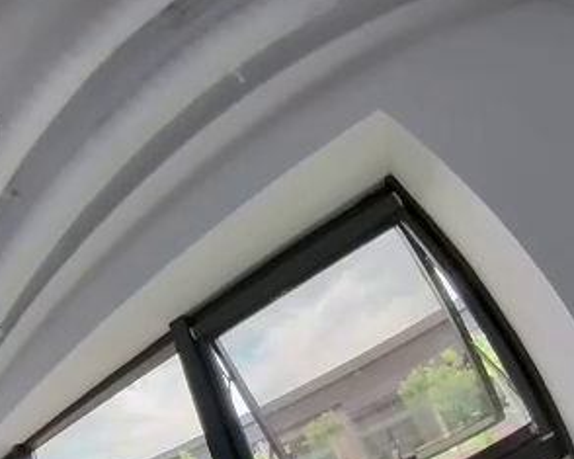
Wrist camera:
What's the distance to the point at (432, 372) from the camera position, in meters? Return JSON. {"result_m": 0.908}
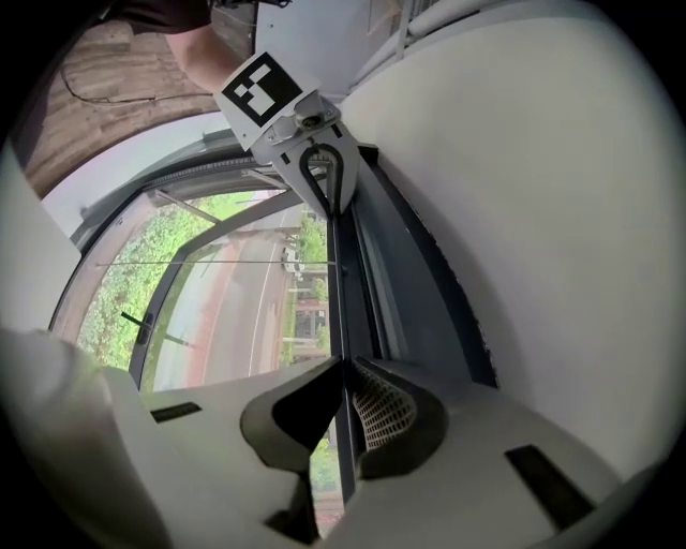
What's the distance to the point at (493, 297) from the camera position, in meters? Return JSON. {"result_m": 0.107}
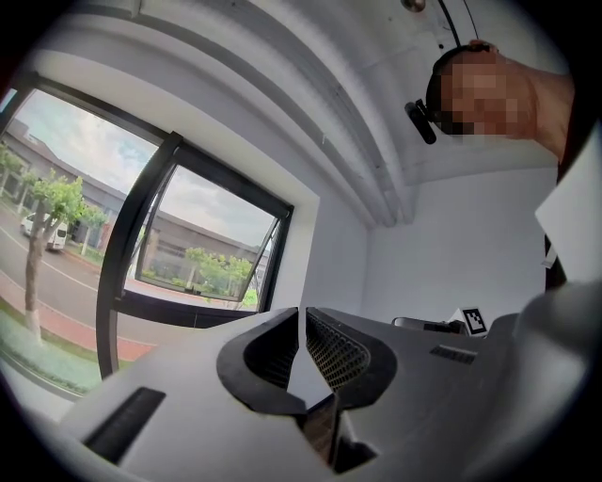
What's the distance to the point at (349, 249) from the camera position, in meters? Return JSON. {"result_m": 1.246}
